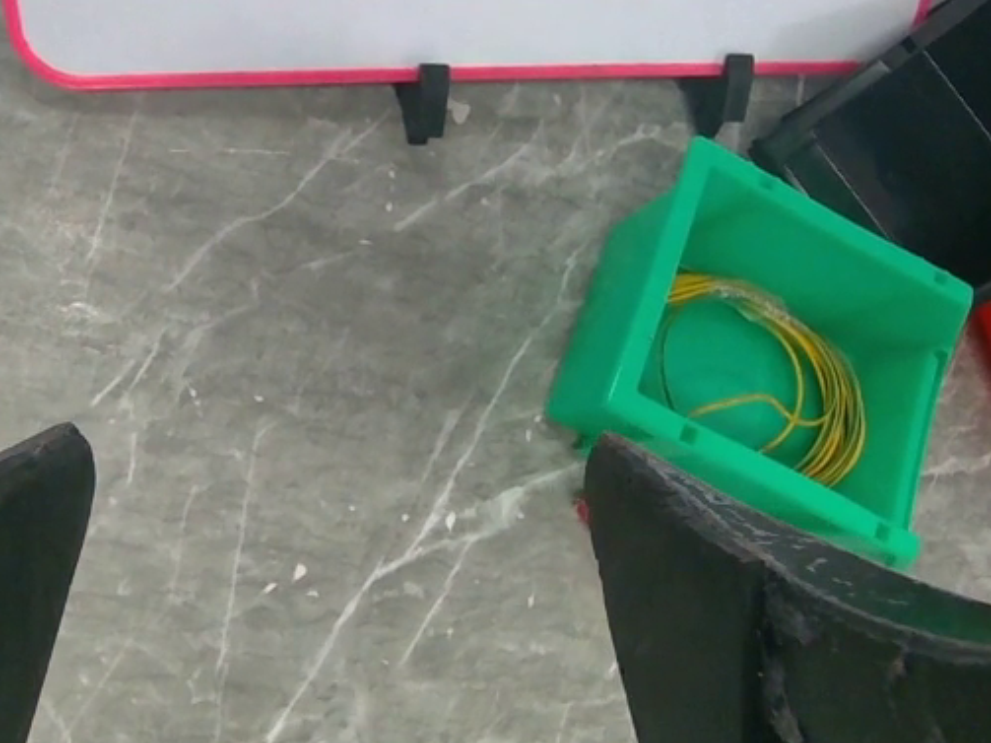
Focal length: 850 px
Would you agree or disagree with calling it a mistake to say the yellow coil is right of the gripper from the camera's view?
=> disagree
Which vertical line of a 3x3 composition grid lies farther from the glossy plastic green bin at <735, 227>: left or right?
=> left
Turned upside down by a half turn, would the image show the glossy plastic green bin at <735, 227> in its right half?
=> no
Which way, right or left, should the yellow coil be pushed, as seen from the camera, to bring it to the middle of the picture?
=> left
